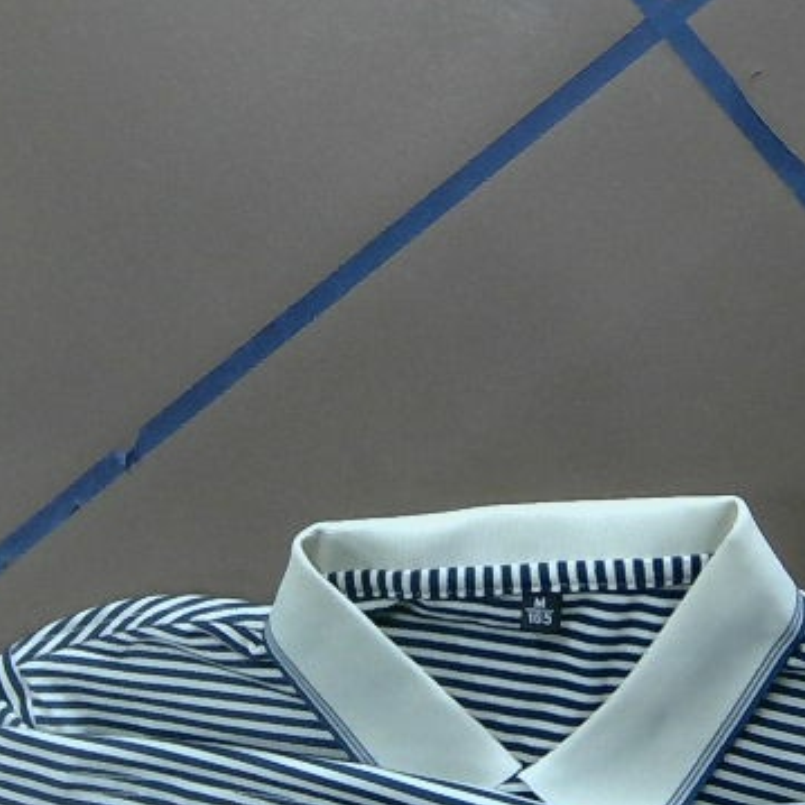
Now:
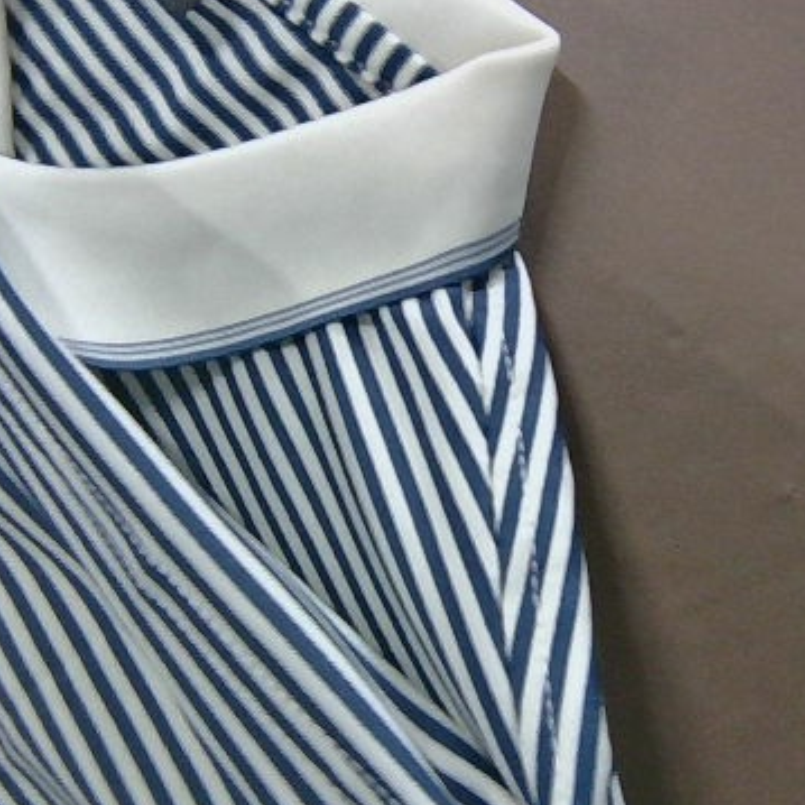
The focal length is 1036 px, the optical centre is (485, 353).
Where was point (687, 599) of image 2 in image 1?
out of view
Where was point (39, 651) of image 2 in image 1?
out of view
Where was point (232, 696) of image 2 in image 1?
out of view
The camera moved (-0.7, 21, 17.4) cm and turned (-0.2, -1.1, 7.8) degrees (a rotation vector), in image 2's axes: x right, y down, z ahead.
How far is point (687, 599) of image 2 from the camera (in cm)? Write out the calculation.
Match in image 1: out of view, so can't triangulate
Depth ≈ 20.2 cm
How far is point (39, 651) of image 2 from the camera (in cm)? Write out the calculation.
Match in image 1: out of view, so can't triangulate
Depth ≈ 21.5 cm
